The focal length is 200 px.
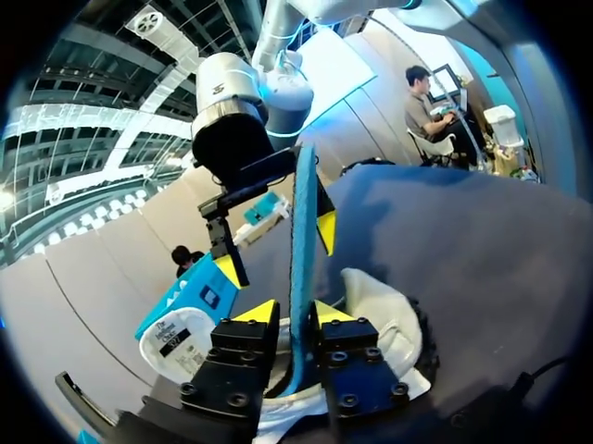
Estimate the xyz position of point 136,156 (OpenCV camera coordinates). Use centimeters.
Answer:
(-519.6, -229.4, 456.0)

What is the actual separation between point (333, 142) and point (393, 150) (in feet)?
2.213

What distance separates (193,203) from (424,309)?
285.0cm

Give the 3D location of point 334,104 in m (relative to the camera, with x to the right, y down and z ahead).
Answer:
(0.350, -1.102, 1.489)

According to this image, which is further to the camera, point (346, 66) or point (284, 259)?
point (346, 66)

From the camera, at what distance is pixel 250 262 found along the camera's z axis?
74.2 cm

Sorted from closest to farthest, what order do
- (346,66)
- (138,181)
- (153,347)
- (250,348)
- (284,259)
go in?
(250,348)
(153,347)
(284,259)
(346,66)
(138,181)

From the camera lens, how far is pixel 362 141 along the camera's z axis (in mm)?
1878

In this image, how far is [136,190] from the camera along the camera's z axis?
16.057 feet

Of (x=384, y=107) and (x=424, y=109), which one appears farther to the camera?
(x=384, y=107)

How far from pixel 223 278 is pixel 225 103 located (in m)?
0.524

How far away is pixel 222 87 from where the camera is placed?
19.1 centimetres

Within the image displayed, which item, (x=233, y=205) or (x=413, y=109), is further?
(x=413, y=109)

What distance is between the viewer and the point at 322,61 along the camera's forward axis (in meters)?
1.252

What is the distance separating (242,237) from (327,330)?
6.802 feet

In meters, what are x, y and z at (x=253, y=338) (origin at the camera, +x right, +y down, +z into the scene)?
(-0.018, 0.048, 0.073)

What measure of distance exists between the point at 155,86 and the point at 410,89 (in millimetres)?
4957

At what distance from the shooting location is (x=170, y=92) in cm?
321.3

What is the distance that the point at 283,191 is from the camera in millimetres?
2400

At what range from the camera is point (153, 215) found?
206.2 cm

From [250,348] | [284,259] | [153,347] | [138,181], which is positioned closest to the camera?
[250,348]

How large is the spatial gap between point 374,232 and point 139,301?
2071 millimetres

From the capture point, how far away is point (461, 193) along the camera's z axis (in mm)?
240
